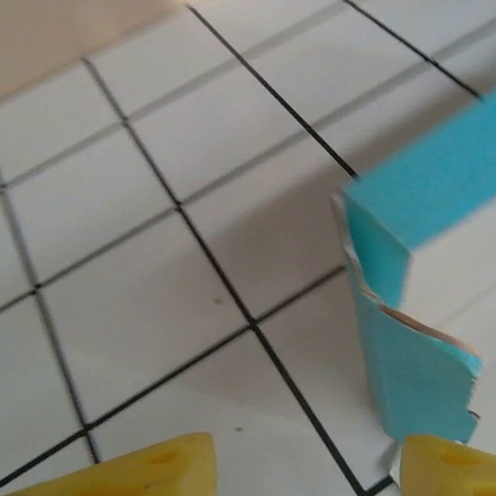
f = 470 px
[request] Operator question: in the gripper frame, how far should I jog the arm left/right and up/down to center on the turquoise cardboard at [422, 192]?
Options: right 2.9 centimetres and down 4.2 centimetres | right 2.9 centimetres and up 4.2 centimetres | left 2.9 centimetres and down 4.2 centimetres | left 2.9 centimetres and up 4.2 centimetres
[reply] right 2.9 centimetres and up 4.2 centimetres
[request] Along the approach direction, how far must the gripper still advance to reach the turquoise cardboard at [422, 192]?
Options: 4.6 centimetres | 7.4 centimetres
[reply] 4.6 centimetres
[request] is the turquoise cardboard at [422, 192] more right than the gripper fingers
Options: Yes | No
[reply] Yes
